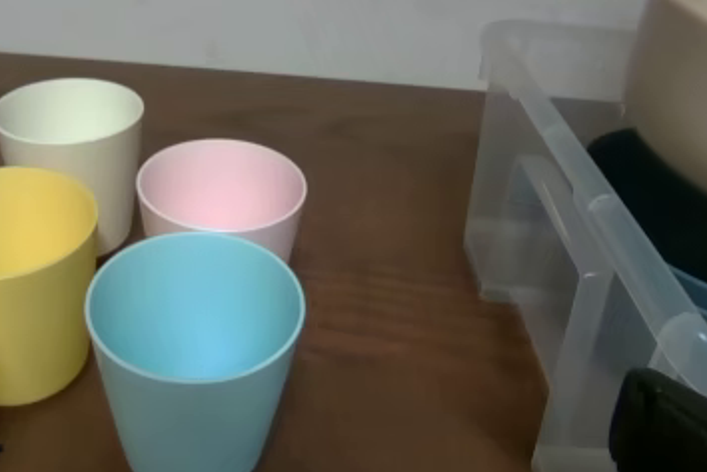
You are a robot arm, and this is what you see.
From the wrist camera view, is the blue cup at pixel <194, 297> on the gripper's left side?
Yes

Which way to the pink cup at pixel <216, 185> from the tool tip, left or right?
Left

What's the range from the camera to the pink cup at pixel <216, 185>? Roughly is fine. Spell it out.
Three hundred thirty-five millimetres

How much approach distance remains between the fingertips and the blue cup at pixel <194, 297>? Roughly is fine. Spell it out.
One hundred fifty-two millimetres

